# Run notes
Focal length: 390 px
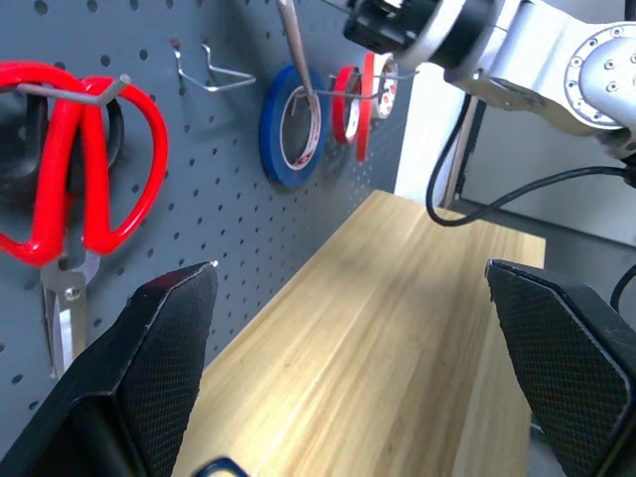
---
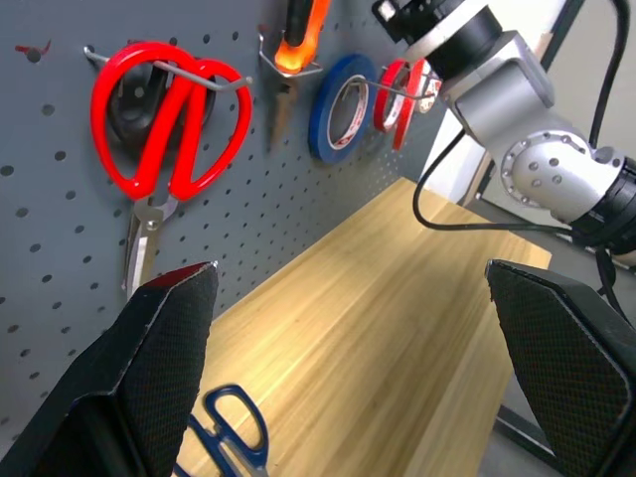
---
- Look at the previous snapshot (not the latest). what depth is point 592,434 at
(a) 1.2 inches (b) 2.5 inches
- (b)
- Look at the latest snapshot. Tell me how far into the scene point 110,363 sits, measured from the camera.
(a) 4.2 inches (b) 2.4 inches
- (b)
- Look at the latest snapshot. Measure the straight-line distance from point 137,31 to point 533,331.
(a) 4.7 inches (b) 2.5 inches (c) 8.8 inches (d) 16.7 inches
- (c)
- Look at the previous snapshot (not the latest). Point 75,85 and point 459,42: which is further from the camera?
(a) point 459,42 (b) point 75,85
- (a)
